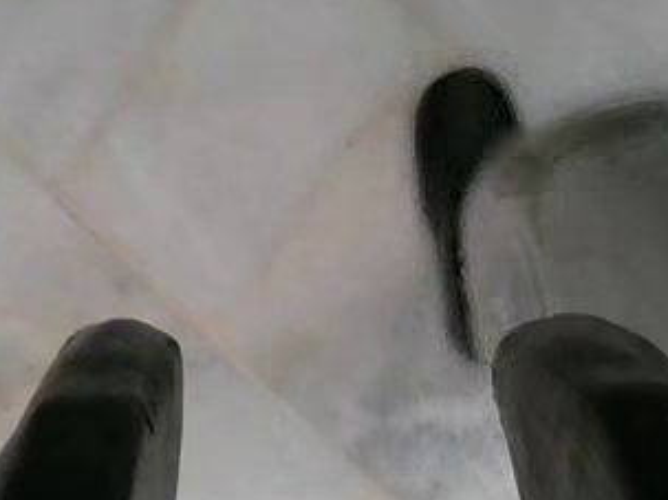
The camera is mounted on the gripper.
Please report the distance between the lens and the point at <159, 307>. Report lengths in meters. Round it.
0.62 meters
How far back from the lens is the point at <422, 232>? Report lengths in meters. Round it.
0.62 meters
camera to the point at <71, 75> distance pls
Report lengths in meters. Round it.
0.61 meters
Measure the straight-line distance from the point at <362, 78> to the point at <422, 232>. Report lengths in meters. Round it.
0.11 meters
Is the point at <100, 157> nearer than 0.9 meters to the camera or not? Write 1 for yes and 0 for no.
1
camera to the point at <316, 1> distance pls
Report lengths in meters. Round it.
0.61 meters
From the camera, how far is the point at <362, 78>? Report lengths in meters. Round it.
0.61 meters
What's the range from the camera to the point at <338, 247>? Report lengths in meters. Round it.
0.62 meters
